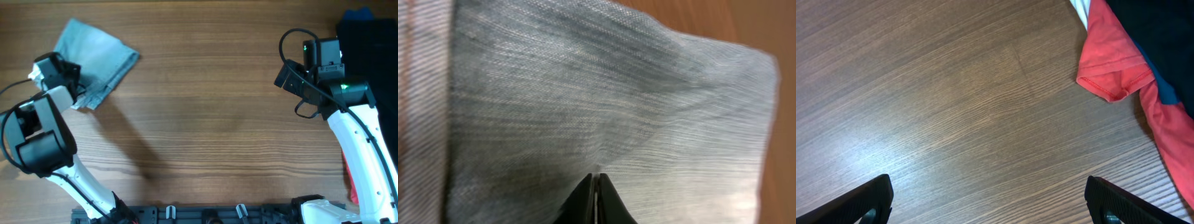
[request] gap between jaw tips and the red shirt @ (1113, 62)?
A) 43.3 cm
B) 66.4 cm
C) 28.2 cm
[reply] C
